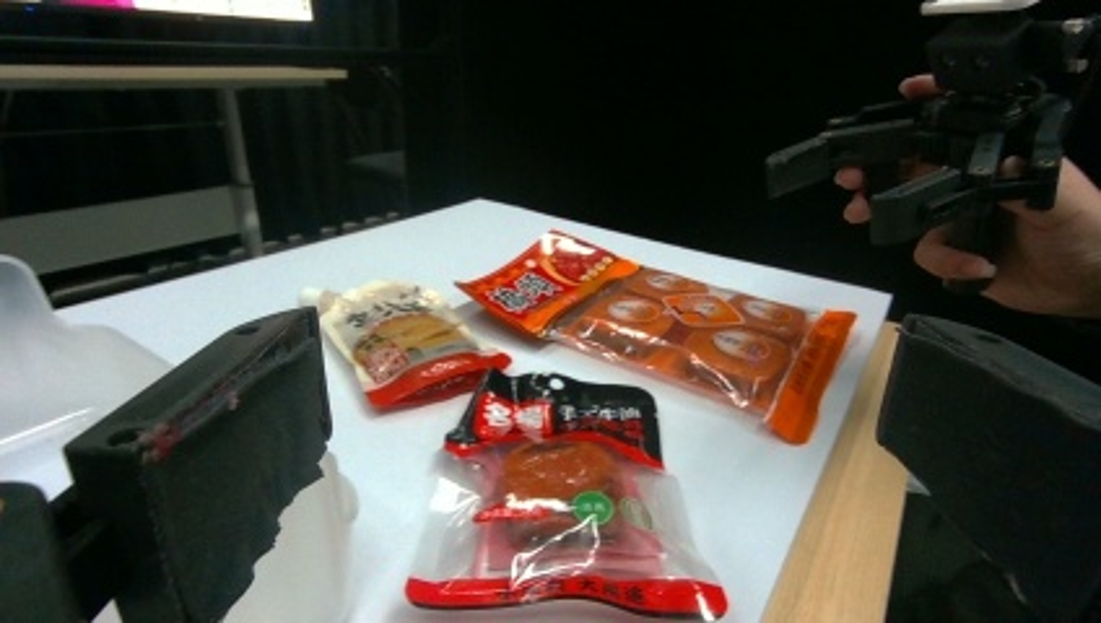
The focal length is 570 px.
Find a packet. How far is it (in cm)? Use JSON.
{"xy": [743, 346], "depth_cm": 38.2}
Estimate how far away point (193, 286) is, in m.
0.466
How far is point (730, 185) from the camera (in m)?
1.165
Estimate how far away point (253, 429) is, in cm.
6.9
